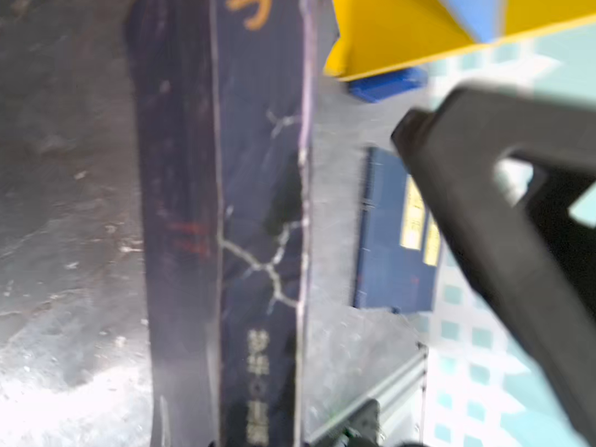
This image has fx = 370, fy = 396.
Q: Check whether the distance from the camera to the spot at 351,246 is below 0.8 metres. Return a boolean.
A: True
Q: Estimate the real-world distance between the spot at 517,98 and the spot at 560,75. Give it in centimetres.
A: 60.9
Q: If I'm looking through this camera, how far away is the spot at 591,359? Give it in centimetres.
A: 7.8
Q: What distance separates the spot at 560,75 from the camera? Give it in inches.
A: 22.7
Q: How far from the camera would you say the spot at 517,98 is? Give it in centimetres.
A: 8.2
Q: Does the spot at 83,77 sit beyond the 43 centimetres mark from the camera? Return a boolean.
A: False
